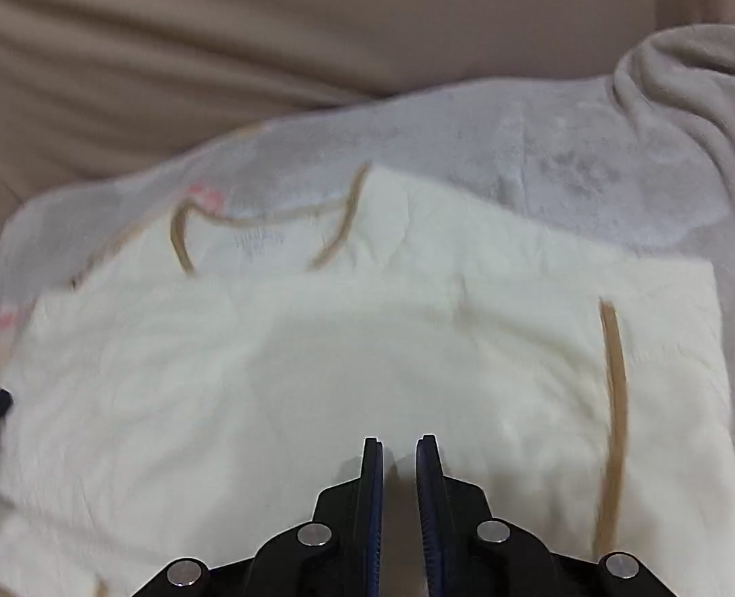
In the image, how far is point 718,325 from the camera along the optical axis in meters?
0.141

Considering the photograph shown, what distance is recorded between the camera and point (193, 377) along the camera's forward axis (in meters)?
0.182

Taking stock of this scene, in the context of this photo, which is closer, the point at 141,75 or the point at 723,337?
the point at 723,337

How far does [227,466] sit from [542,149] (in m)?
0.316

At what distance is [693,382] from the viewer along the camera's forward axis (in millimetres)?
124

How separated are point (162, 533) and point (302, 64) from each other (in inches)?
17.95

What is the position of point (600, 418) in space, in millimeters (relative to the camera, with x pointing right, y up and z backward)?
(81, -40, -125)

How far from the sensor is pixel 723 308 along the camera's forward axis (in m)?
0.182

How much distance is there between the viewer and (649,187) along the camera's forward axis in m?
0.252

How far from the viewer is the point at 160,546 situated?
5.08 inches

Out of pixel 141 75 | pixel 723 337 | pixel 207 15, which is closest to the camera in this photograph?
pixel 723 337

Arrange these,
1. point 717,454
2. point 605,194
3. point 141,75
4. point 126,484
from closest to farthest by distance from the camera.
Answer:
point 717,454, point 126,484, point 605,194, point 141,75

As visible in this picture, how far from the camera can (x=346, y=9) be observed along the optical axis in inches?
14.30

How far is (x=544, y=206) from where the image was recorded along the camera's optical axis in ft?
0.866

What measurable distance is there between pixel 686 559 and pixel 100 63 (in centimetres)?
64.5

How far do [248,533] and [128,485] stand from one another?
67mm

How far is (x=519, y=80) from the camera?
0.394 meters

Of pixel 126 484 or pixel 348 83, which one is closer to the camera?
pixel 126 484

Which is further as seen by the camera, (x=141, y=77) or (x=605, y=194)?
(x=141, y=77)

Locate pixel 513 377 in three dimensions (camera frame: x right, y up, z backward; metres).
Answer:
(0.054, -0.028, -0.146)

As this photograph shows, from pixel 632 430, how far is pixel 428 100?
15.30 inches

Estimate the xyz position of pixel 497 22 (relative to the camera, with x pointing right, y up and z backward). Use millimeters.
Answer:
(130, 299, -361)

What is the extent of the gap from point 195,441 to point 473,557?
130 millimetres
